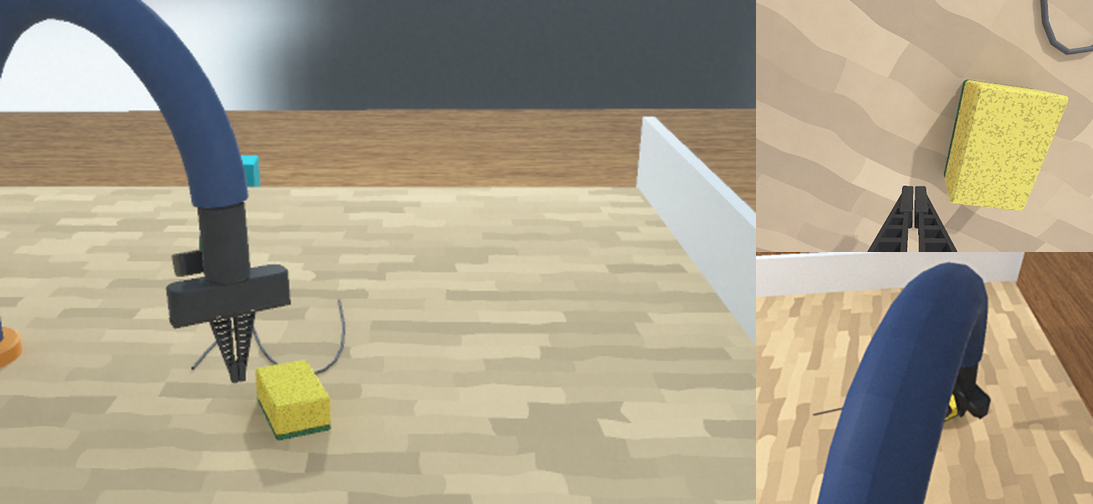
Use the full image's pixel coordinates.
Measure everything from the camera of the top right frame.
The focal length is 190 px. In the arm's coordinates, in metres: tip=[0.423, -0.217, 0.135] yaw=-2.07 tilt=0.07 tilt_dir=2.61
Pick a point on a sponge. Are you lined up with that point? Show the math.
Sponge: at (999, 143)
Spot straight below the gripper: (914, 148)
Error right in the picture ≈ 0.056 m
Error up in the picture ≈ 0.023 m
Picture right, in the arm's axes = (cos(yaw), sin(yaw)) = (cos(-2.07), sin(-2.07)) = (-0.479, -0.878)
Picture up, in the arm's axes = (-sin(yaw), cos(yaw)) = (0.878, -0.479)
Move = error right × picture right + error up × picture up = 0.056 × (-0.479, -0.878) + 0.023 × (0.878, -0.479) = (-0.007, -0.060) m
New position = tip + move = (0.423, -0.217) + (-0.007, -0.060) = (0.416, -0.277) m
Distance to move = √((-0.007)² + (-0.060)²) = 0.060 m
Lined up (within 0.02 m)? 0.060 ≥ 0.02, so no
